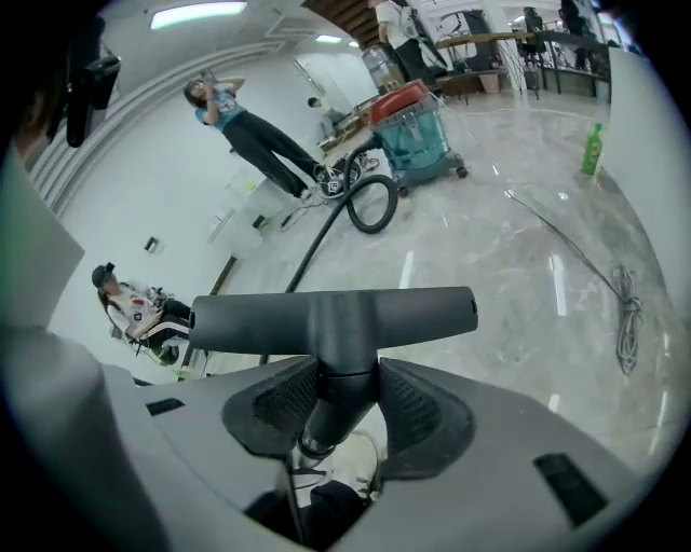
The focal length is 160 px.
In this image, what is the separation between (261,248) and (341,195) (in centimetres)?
107.3

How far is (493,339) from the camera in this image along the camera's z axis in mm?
290

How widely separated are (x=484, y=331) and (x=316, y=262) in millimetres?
736

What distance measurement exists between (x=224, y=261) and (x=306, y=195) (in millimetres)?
1436

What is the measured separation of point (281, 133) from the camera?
3.720 feet

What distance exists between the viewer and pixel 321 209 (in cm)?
116.1

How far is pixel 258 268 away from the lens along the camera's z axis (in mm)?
1304

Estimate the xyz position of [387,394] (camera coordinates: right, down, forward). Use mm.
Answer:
(24, 78, 93)

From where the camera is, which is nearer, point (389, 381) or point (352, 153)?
point (389, 381)

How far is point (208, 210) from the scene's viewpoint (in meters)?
1.633

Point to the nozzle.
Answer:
(335, 318)

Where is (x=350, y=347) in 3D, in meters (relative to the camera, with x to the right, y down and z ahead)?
(0.000, 0.047, 0.102)

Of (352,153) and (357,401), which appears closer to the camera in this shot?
(357,401)

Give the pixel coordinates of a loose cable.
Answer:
(627, 314)

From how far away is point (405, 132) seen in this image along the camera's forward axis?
19.37 inches

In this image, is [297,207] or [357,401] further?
[297,207]

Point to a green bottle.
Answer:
(591, 148)

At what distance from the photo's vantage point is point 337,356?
0.101 m

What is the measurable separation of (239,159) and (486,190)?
2897 mm

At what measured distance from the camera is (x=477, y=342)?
0.309 m
